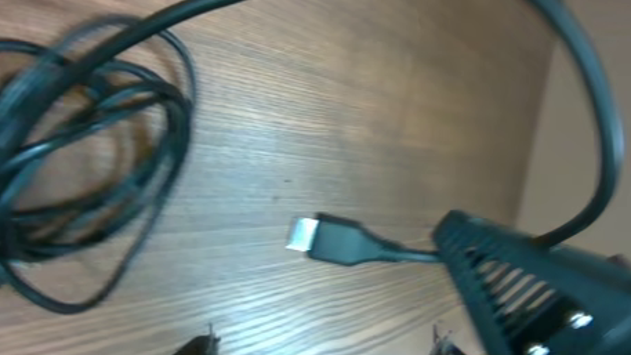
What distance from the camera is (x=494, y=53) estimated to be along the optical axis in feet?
2.092

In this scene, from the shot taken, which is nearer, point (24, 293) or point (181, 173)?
point (24, 293)

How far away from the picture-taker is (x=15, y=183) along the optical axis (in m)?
0.229

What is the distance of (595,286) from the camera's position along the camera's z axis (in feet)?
0.519

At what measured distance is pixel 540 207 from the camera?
2.711ft

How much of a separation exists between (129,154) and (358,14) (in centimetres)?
24.3

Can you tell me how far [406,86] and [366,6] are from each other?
0.351 feet

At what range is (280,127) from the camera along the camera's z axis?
374 mm

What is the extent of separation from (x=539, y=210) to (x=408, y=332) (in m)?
0.395

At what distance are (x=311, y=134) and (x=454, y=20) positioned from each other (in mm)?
268

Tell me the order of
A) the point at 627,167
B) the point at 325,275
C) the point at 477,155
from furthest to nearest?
the point at 627,167 → the point at 477,155 → the point at 325,275

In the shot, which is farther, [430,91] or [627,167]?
[627,167]

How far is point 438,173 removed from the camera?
0.584 metres

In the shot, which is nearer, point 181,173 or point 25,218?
point 25,218

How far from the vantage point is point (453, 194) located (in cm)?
63.1

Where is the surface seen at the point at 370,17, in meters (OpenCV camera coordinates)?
(0.053, -0.151, 0.429)

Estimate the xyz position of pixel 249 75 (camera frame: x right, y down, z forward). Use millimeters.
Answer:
(-49, -76, 341)

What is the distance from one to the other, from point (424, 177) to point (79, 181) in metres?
0.405

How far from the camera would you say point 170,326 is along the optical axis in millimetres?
330

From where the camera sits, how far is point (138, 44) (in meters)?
0.278

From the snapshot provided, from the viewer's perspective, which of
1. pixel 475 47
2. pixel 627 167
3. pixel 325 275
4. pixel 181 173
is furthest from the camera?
pixel 627 167

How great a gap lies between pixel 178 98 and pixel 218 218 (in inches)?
3.83

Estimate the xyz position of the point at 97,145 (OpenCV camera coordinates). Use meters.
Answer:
(-0.129, -0.019, 0.271)
